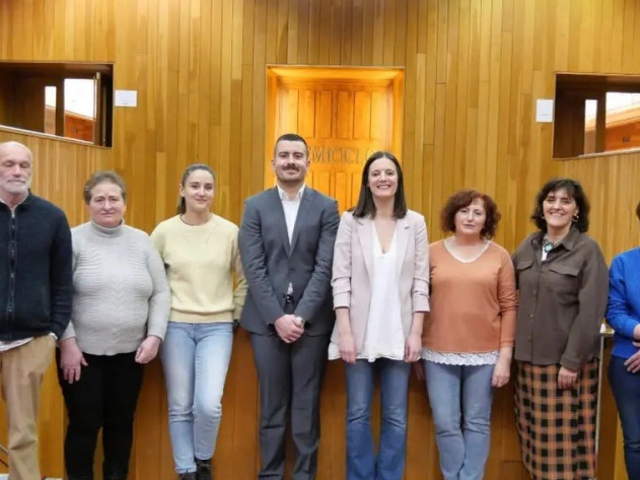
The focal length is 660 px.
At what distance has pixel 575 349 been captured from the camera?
2416 millimetres

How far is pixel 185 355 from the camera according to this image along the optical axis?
2.56 meters

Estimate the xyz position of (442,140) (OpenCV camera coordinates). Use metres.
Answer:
(1.10, -0.89, 5.93)

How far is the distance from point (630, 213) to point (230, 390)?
383 centimetres

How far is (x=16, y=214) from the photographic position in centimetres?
226

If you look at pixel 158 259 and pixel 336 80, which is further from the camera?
pixel 336 80

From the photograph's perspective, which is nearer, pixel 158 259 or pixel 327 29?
pixel 158 259

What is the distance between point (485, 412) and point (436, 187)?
141 inches

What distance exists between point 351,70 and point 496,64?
128 centimetres

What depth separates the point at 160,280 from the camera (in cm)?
254

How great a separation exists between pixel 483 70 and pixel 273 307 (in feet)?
13.7

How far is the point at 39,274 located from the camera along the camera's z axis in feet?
7.44

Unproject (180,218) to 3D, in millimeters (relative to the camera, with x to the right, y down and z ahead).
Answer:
(-570, -87, 2677)

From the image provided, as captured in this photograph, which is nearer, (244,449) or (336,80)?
(244,449)

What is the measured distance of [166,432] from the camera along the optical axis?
2.78 metres

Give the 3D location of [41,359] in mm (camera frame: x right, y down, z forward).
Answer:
(-980, 421, 2303)

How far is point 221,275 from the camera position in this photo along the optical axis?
2.63 meters

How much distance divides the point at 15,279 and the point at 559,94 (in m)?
5.67

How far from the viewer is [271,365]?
8.35ft

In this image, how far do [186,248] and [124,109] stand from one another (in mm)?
3628

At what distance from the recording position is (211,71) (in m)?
5.85
